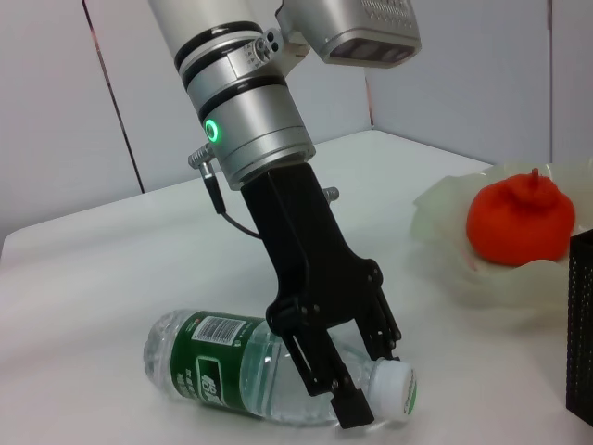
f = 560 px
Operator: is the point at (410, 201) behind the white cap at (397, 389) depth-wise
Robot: yes
